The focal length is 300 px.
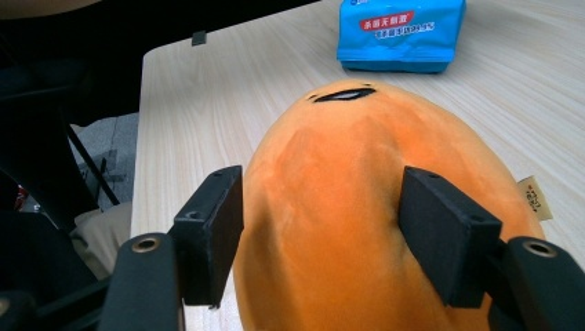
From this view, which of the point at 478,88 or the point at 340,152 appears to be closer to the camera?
the point at 340,152

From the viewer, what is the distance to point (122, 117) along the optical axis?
1.59m

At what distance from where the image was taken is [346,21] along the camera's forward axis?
29.1 cm

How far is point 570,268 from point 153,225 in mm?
228

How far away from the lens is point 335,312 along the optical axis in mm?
83

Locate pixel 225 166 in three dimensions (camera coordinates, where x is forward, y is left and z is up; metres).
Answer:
(0.255, 0.057, -0.001)

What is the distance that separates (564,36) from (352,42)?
226mm

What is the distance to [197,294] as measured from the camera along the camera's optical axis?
71 mm

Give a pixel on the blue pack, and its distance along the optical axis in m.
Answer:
(402,33), 0.281 m

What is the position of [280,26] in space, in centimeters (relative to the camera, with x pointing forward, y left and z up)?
(44.2, 1.7, 20.5)

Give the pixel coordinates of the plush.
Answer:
[331, 153]

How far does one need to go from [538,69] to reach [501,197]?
10.61 inches

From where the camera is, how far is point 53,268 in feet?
0.85

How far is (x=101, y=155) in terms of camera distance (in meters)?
1.40

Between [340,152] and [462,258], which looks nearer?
[462,258]

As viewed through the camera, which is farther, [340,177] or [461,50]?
[461,50]

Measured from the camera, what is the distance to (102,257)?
30.5 centimetres

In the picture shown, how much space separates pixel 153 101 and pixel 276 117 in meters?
0.16

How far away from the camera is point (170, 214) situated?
227 millimetres
